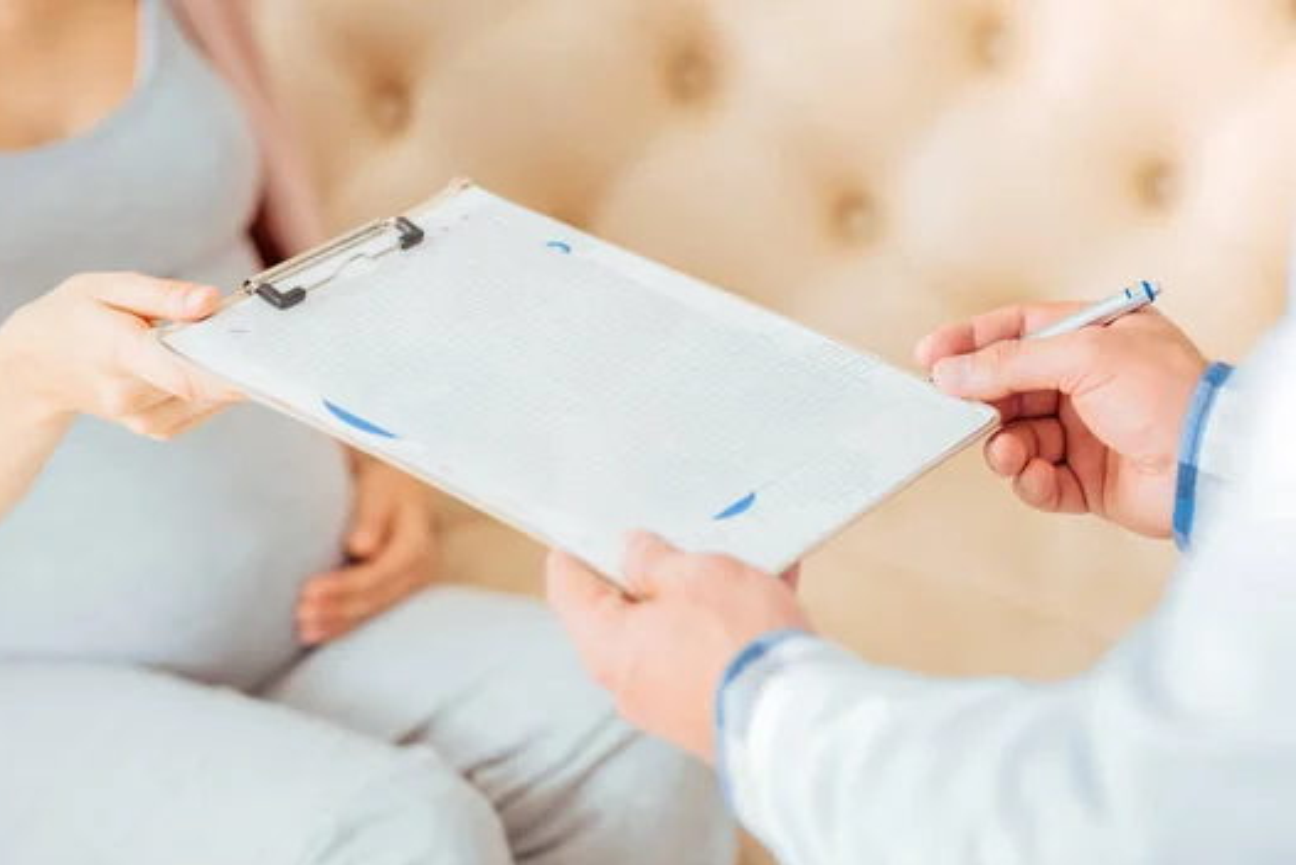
### From this photo, how wide is the blue pen at (1105, 311)? I need it in centimeters. No need to be exact. Write numbers in words.
One centimetre

### What is the longest measurement of the metal clip of clipboard at (346, 252)? I need it in centimeters. No need to be exact. Write numbers in words.
Eleven centimetres

### how long the clipboard at (580, 388) in real life
I need it in centimeters. No need to be exact. Write numbers in words.
Thirty-three centimetres

### How far does the camera sit from the blue pen at (1105, 311)? I need it in centimeters. No need to be exact. Write numbers in words.
One hundred thirteen centimetres

### Along the viewing direction, how far away is the metal clip of clipboard at (346, 252)? I need it in centimeters. No need to be exact. Write numbers in words.
One hundred seventeen centimetres

